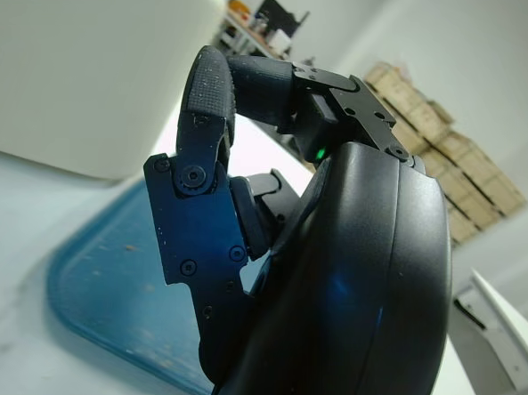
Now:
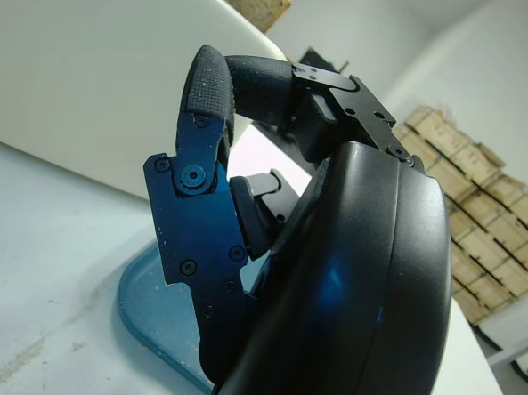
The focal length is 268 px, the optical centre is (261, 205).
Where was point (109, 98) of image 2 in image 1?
[8, 52]
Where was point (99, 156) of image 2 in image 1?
[8, 125]
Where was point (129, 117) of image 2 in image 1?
[37, 76]
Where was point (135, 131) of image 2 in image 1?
[48, 92]
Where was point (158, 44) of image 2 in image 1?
out of view
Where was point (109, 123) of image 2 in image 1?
[13, 84]
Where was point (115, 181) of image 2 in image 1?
[34, 155]
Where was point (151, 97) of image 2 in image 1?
[62, 49]
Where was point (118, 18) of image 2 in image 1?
out of view
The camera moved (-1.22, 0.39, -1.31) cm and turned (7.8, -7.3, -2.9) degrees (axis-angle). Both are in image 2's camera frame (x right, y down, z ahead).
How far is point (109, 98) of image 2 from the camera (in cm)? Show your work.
Same point in image 1: (8, 52)
Lens distortion: too large to triangulate
Depth by eye ≈ 18.2 cm
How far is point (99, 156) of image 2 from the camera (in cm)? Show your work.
Same point in image 1: (8, 125)
Lens distortion: too large to triangulate
Depth by eye ≈ 20.6 cm
